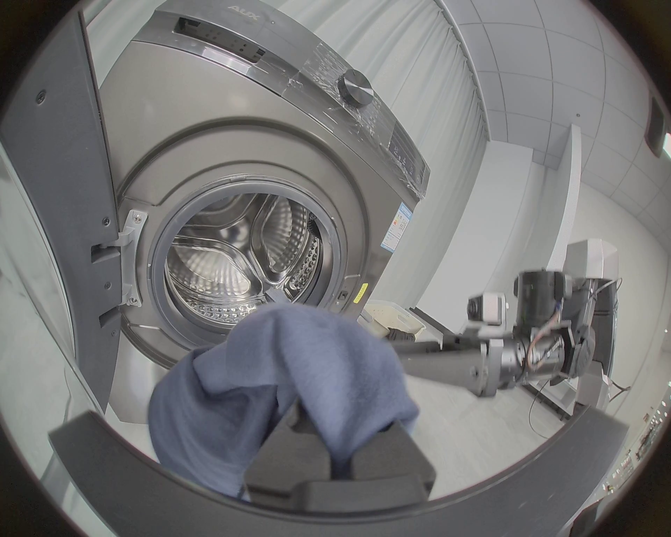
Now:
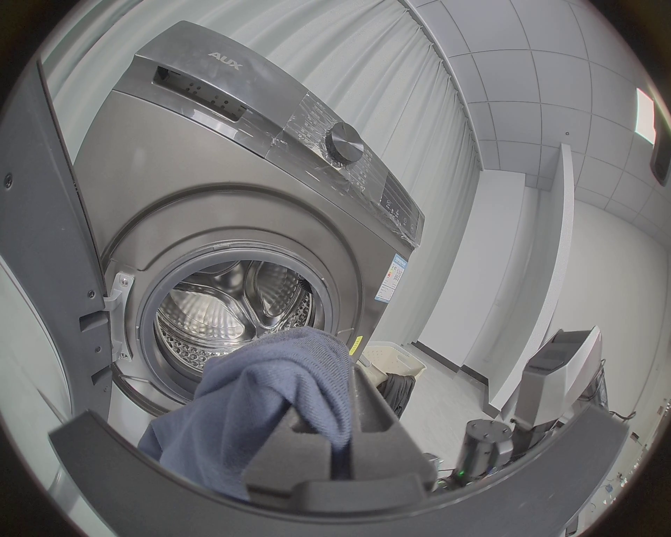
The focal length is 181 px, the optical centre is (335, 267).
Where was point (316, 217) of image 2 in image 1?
[328, 156]
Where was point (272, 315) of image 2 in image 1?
[277, 271]
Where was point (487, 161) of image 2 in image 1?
[495, 132]
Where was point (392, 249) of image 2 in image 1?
[399, 197]
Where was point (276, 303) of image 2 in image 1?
[281, 260]
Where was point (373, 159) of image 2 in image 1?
[381, 107]
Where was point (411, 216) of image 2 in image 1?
[417, 167]
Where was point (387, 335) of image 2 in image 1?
[389, 295]
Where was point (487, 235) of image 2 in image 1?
[490, 206]
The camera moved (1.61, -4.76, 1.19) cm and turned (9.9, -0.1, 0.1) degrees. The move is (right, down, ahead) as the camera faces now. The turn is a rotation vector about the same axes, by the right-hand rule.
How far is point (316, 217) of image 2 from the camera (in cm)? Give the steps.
Same point in image 1: (328, 156)
Lens distortion: too large to triangulate
Estimated depth ~ 25.3 cm
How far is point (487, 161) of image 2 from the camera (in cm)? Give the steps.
Same point in image 1: (495, 132)
Lens distortion: too large to triangulate
Estimated depth ~ 190.7 cm
